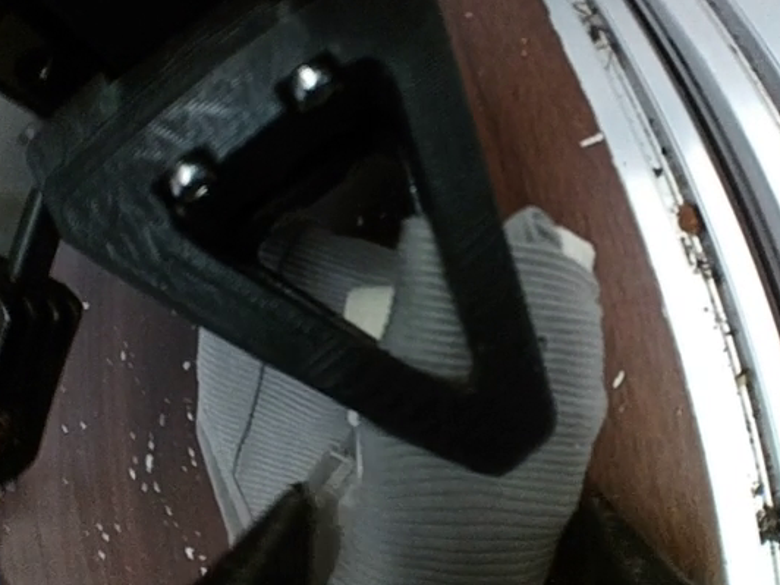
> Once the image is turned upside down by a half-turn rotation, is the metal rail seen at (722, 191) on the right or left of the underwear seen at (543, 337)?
left
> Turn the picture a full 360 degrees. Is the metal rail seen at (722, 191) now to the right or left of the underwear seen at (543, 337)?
right
